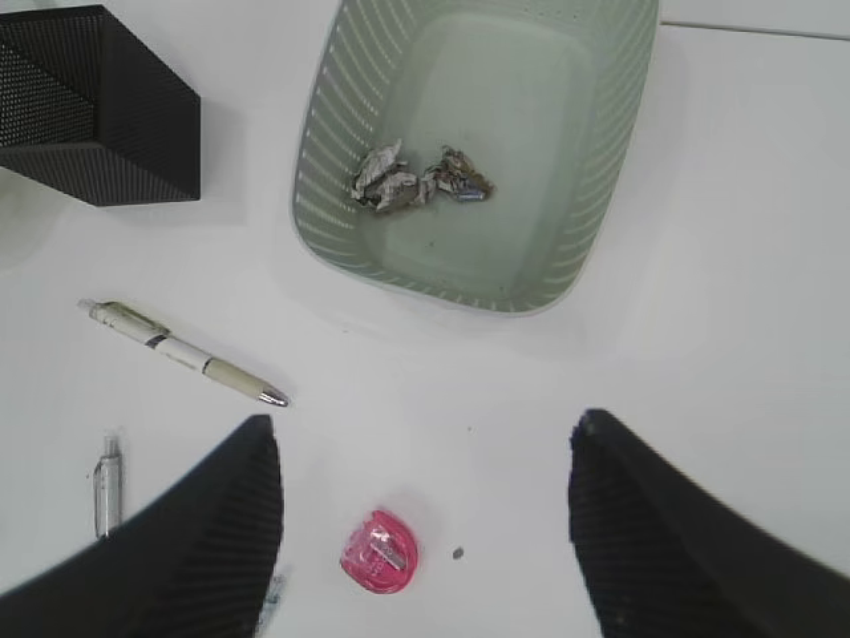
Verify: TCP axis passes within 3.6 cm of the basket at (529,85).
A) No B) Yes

A) No

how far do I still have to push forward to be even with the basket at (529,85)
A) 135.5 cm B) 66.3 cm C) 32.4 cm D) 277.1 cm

C) 32.4 cm

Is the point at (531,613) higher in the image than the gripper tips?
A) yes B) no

B) no

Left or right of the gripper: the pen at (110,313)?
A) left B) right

A) left

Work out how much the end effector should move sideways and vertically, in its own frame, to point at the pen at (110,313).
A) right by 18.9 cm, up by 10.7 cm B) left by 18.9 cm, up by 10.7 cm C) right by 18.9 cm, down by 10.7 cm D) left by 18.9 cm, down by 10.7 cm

D) left by 18.9 cm, down by 10.7 cm

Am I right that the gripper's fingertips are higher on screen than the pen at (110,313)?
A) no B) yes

A) no

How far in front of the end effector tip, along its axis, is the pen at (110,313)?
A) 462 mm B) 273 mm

B) 273 mm

